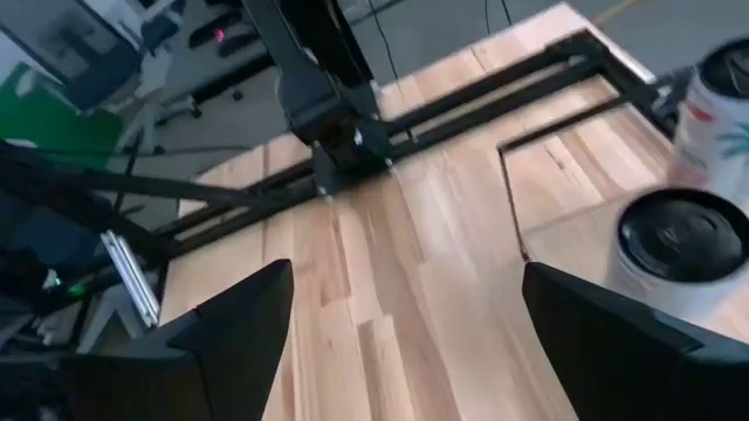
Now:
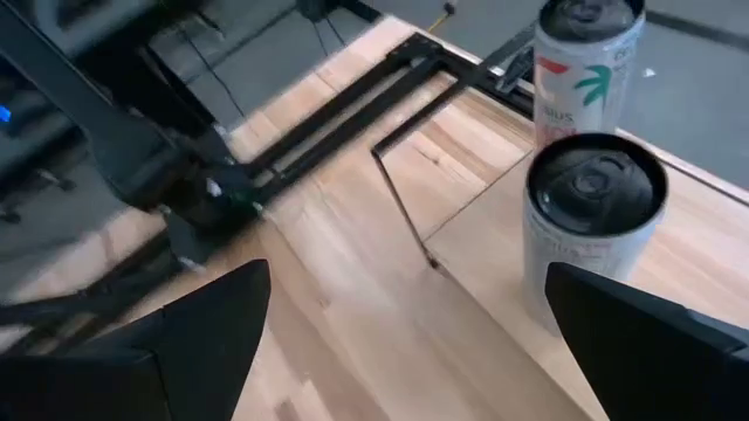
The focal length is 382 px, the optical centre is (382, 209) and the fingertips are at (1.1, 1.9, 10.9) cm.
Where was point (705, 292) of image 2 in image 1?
out of view
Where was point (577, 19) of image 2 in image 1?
[744, 74]
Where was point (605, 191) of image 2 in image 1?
[689, 245]
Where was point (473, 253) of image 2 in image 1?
[566, 257]
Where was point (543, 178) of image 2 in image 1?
[637, 217]
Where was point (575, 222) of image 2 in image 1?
[654, 262]
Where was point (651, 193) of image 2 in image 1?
[734, 259]
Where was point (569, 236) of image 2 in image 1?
[639, 271]
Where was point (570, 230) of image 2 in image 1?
[642, 267]
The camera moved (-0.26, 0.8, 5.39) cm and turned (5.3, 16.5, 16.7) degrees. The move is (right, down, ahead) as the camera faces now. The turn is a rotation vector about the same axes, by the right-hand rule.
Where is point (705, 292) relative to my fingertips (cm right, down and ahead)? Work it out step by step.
In image 1: out of view, so can't triangulate
Depth ~ 26.3 cm
Right of the camera ~ 22.5 cm
Down from the camera ~ 5.8 cm
Offset = (right, down, depth) - fingertips = (22.5, 5.8, 26.3) - (1.1, 1.9, 10.9) = (21.4, 3.9, 15.4) cm
Between the fingers? no
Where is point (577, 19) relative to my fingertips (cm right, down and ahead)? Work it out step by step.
In image 1: (744, 74)
Lens distortion: small
Corrected for the turn = (744, 74) rotated by (-5.3, -16.5, -16.7) degrees = (534, 68)
Parallax in y = 68 - 19 = 49 px
Pixels from centre = 68 - 209 = -141 px
Depth = (focal length * move down - pixels from centre * move ahead) / parallax = (382 * 0.8 - (-141) * 5.39) / 49 = (305.6 - (-759.99)) / 49 = 1065.59 / 49 = 21.7 cm
Right of the camera ~ 11.1 cm
Down from the camera ~ -10.9 cm
Offset = (right, down, depth) - fingertips = (11.1, -10.9, 21.7) - (1.1, 1.9, 10.9) = (10.0, -12.8, 10.8) cm
Between the fingers? no
